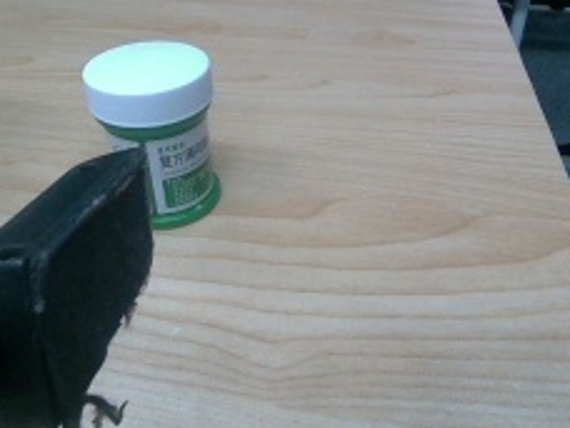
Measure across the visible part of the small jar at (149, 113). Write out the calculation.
Physical span ≈ 6.3 cm
Edges: (145, 44), (157, 226)
Apparent span = √((157 − 145)² + (226 − 44)²) = 182 px
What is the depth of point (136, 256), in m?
0.09
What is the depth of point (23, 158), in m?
0.23
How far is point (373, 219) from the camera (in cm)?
19.8
